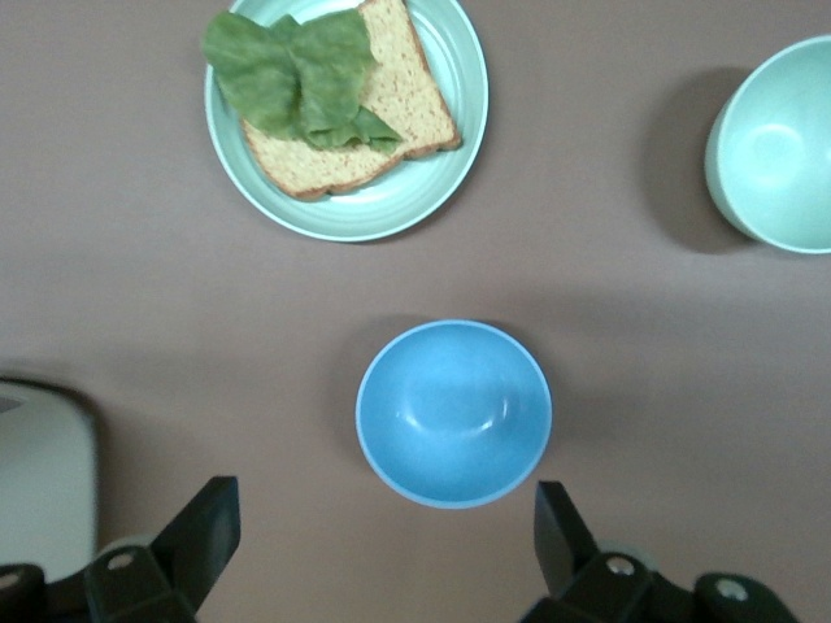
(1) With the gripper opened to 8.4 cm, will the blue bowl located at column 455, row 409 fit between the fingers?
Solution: No.
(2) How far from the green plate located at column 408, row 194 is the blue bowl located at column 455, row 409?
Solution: Going straight from the blue bowl located at column 455, row 409 to the green plate located at column 408, row 194 covers 17.0 cm.
